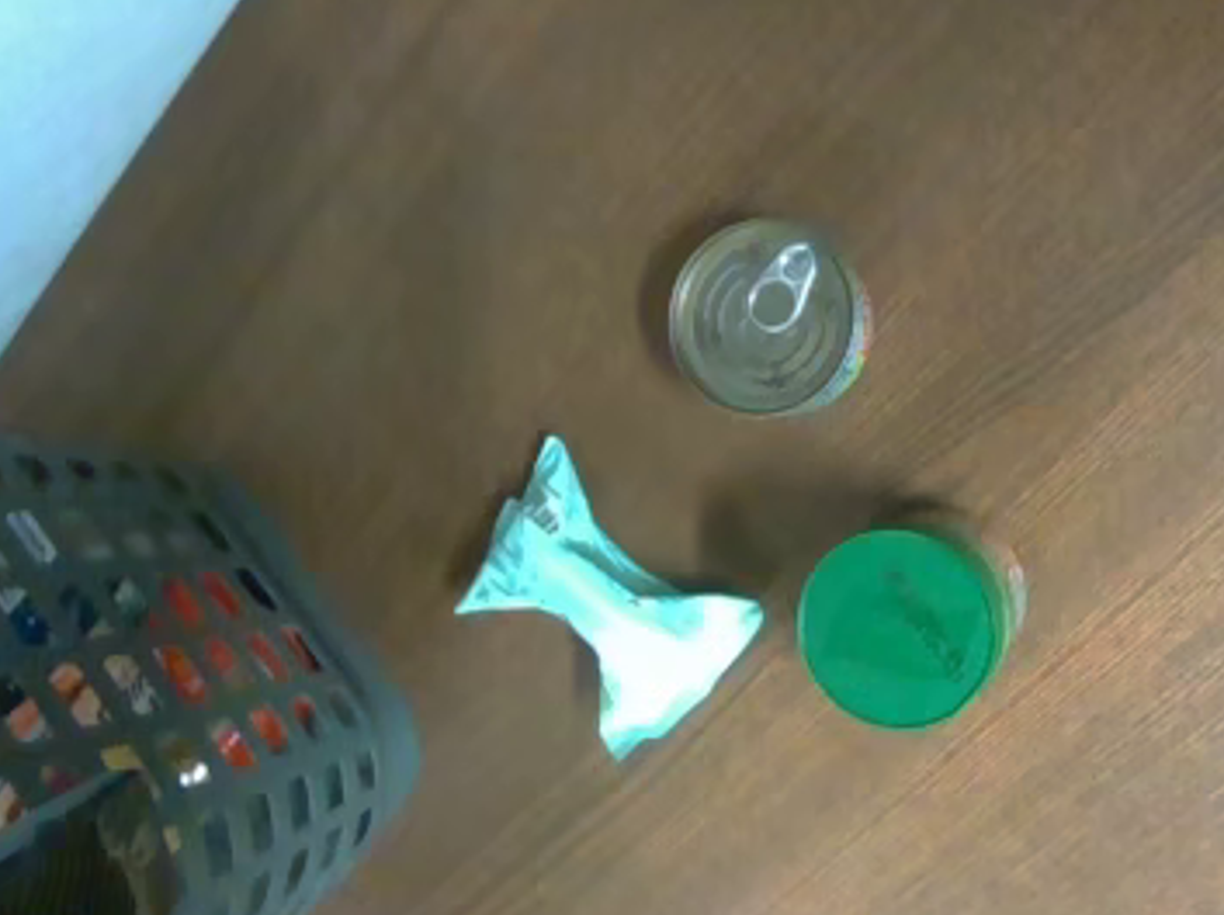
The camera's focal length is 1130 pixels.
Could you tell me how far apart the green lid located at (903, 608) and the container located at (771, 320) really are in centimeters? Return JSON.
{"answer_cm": 12.8}
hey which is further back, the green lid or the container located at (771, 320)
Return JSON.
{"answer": "container"}
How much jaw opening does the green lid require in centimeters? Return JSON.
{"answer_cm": 6.8}
